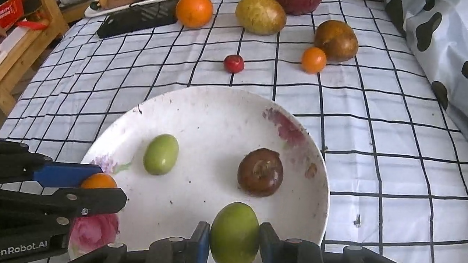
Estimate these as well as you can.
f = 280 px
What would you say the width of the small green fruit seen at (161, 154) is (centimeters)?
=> About 2.6 centimeters.
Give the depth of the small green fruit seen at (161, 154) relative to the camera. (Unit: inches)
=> About 8.4 inches.
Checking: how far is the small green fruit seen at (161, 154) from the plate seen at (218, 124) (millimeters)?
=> About 59 millimeters.
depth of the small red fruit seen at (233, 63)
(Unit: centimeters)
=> About 28.2 centimeters.
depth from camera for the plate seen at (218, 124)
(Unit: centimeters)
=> About 24.2 centimeters.
